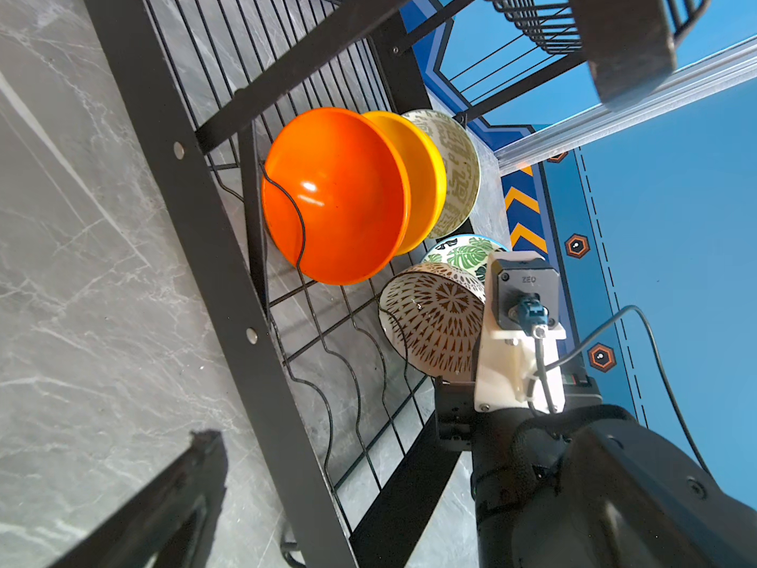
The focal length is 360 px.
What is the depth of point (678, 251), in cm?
60.7
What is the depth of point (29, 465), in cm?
15.6
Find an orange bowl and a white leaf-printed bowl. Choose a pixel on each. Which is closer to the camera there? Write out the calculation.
Orange bowl: pixel (332, 161), depth ≈ 26.0 cm
White leaf-printed bowl: pixel (432, 299), depth ≈ 34.4 cm
Depths: 26.0 < 34.4
Answer: orange bowl
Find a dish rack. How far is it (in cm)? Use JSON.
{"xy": [247, 29], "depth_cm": 30.0}
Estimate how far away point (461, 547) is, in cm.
37.6
